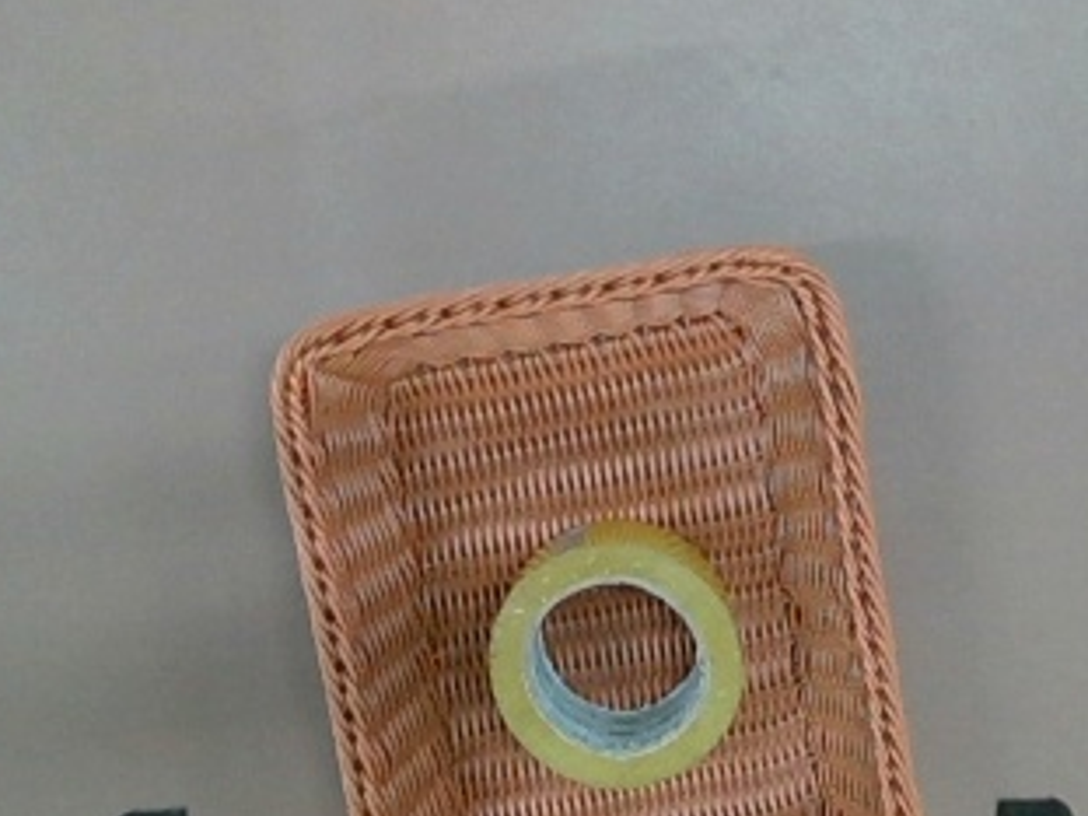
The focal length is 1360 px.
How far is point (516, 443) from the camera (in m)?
0.64
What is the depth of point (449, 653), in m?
0.64
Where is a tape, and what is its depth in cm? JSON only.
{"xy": [596, 747], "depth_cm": 59.5}
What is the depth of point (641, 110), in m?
0.62
